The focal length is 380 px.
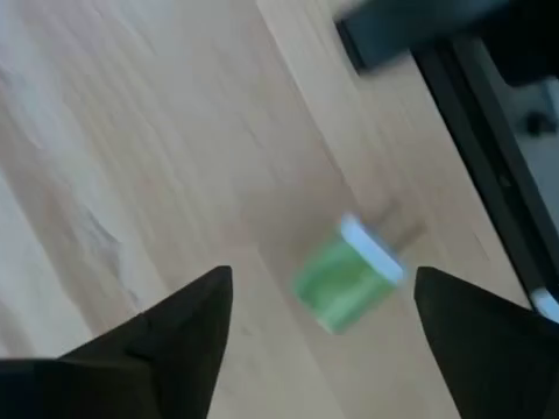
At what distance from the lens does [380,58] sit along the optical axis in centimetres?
12.9

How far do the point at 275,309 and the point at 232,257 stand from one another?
2.8cm

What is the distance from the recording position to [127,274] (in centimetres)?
16.9

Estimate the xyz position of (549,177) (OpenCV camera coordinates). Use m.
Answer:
(0.095, -0.011, 0.130)

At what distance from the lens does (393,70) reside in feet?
0.446

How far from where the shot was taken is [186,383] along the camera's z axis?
7.3 centimetres

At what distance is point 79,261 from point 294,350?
10.4 centimetres

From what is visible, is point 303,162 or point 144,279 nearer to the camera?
point 303,162

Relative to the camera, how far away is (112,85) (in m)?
0.156

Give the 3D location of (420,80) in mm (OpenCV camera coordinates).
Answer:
(51, -46, 135)

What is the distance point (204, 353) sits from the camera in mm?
82

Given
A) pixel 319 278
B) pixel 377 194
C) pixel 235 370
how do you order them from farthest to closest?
pixel 235 370 → pixel 377 194 → pixel 319 278

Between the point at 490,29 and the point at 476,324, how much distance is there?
0.100 metres

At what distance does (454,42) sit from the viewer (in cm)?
12.5

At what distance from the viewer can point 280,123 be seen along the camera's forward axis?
14.7 centimetres

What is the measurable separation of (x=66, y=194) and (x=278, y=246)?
9.7 cm

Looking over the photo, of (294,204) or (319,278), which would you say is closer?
(319,278)
